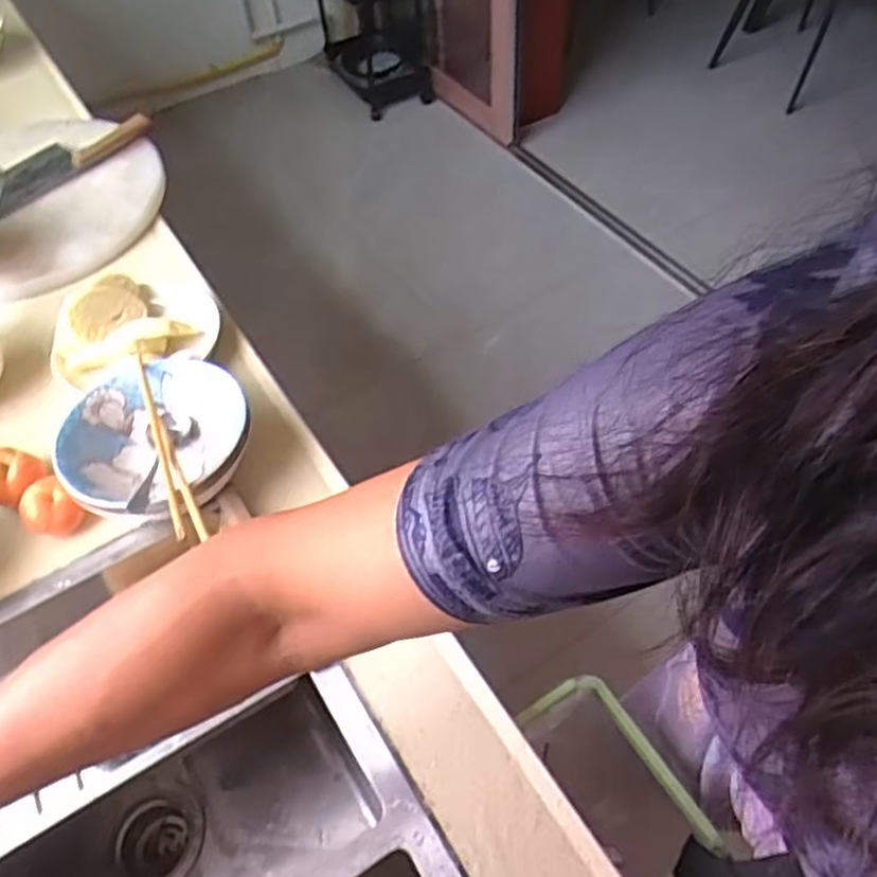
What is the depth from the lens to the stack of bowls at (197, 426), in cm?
71.6
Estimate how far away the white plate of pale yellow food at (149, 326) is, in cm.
82.2
